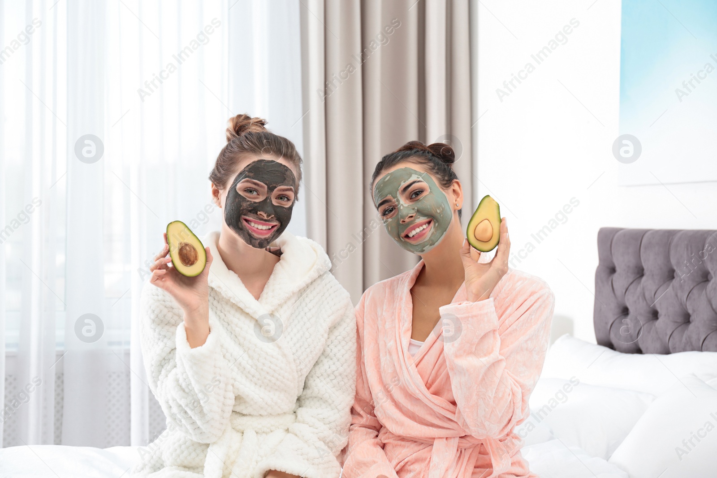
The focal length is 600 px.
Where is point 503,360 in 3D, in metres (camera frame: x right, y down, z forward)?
(0.31, 0.26, 1.28)

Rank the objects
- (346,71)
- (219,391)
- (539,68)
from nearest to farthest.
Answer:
1. (219,391)
2. (539,68)
3. (346,71)

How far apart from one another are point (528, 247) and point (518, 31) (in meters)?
1.03

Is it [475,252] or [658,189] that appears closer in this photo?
[475,252]

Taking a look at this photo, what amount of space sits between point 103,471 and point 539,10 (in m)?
2.50

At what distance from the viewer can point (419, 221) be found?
1.44 metres

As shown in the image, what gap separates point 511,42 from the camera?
295 centimetres

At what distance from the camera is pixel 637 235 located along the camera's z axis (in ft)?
6.88

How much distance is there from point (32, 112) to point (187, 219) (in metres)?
0.85

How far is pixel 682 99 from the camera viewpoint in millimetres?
1952

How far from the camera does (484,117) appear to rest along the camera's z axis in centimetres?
331

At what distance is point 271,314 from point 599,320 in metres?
1.41

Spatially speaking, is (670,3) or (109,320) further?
(109,320)

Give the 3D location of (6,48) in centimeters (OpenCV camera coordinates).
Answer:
(-164, -88, 278)

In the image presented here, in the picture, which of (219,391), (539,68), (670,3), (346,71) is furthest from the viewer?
(346,71)

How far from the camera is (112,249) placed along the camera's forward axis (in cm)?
295

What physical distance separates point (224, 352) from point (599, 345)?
1.50 metres

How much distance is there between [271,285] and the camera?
1.54 metres

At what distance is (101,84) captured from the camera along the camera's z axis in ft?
9.48

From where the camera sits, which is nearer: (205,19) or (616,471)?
(616,471)

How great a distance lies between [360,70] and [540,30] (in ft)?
3.37

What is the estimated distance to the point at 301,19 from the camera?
3.27 m

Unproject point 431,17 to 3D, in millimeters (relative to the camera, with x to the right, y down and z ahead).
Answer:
(408, -1233, 3336)
